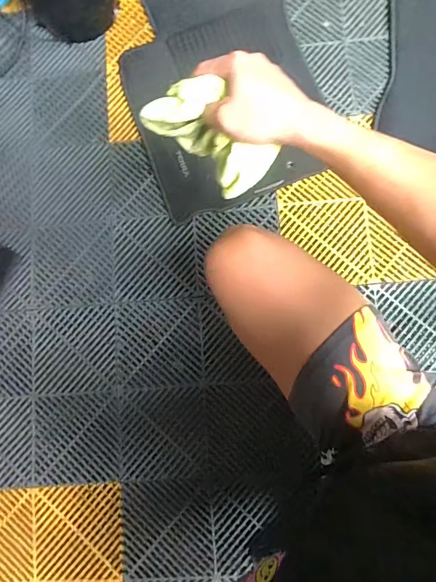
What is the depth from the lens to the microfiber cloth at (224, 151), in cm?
42.7
